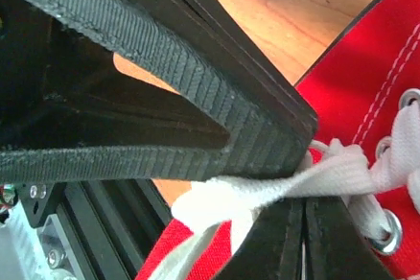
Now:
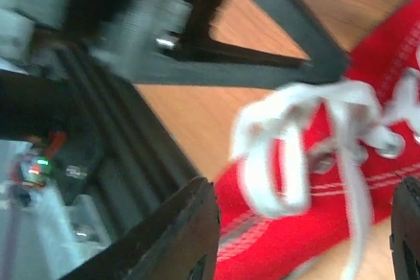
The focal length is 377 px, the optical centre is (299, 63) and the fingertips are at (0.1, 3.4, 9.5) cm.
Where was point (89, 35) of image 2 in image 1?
out of view
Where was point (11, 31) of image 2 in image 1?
out of view
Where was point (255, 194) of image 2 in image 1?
out of view
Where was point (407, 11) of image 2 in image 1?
out of view
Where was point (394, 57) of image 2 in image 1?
[388, 67]
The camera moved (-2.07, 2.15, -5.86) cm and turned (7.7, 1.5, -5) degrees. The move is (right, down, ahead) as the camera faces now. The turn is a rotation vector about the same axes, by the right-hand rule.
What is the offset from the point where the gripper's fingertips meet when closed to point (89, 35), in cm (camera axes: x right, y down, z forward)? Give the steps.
Match in image 1: out of view, so can't triangulate
Depth by eye ≈ 12.3 cm
Right of the camera = (x − centre x) × depth / focal length = (89 − 299) × 12.3 / 377 = -6.9 cm
Down from the camera = (y − centre y) × depth / focal length = (35 − 63) × 12.3 / 377 = -0.9 cm
Offset = (right, down, depth) − fingertips = (-6.9, -0.9, 12.3) − (0.1, 3.4, 9.5) = (-7.0, -4.3, 2.8) cm
Between the fingers? no
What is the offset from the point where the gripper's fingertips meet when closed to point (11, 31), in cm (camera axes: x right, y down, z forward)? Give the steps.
Match in image 1: out of view, so can't triangulate
Depth by eye ≈ 10.6 cm
Right of the camera = (x − centre x) × depth / focal length = (11 − 299) × 10.6 / 377 = -8.1 cm
Down from the camera = (y − centre y) × depth / focal length = (31 − 63) × 10.6 / 377 = -0.9 cm
Offset = (right, down, depth) − fingertips = (-8.1, -0.9, 10.6) − (0.1, 3.4, 9.5) = (-8.2, -4.3, 1.1) cm
Between the fingers? no
